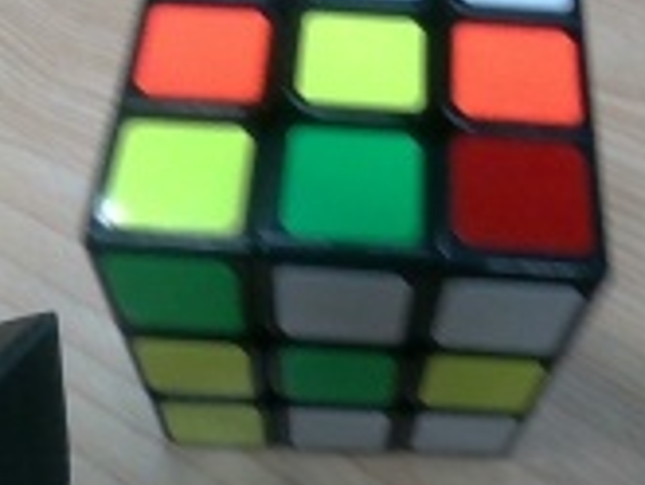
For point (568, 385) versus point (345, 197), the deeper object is point (568, 385).
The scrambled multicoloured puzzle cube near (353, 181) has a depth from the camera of 9 centimeters.
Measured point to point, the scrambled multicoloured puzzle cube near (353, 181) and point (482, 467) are 6 centimeters apart.
